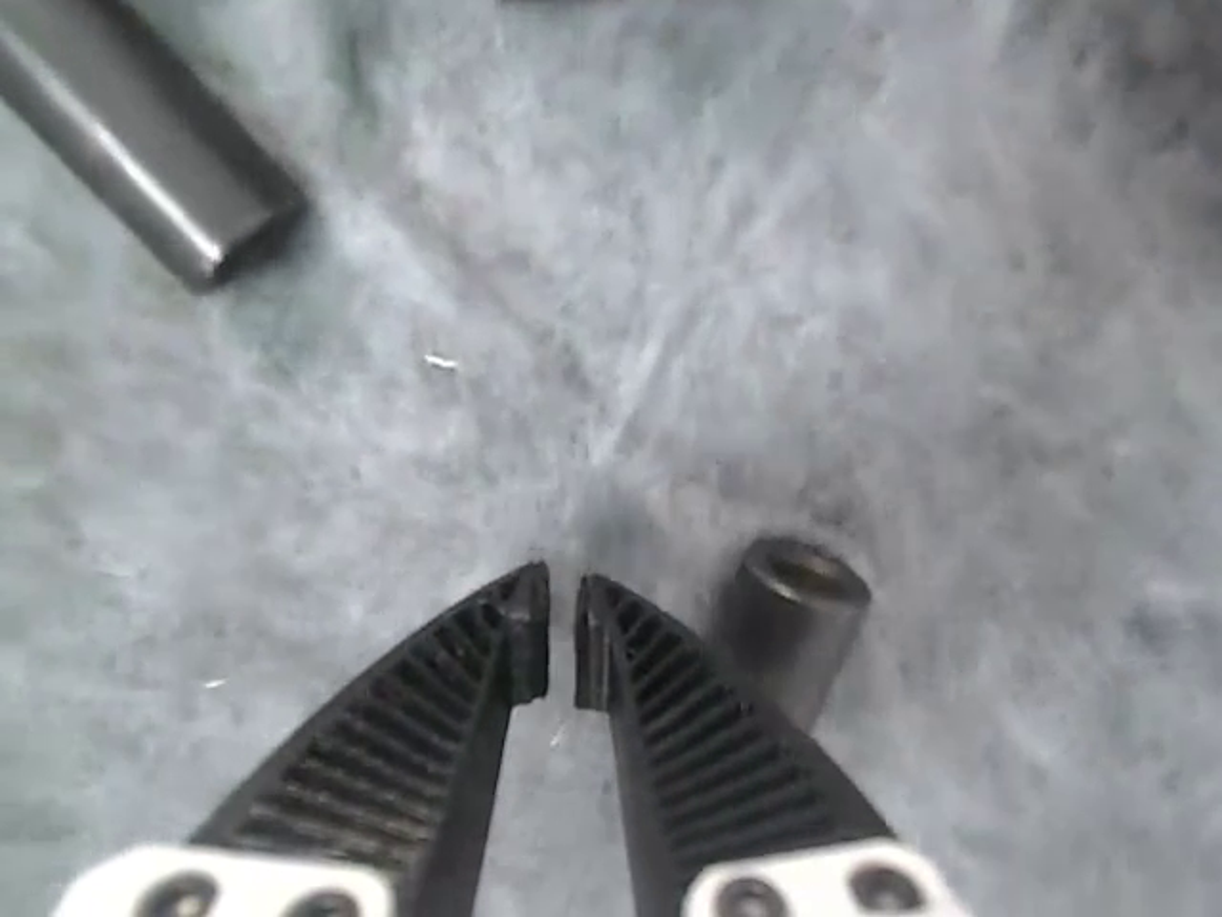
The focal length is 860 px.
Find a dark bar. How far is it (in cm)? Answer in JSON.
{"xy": [144, 134], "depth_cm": 9.8}
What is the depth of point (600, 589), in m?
0.118
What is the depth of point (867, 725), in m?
0.133
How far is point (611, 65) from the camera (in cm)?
10.6
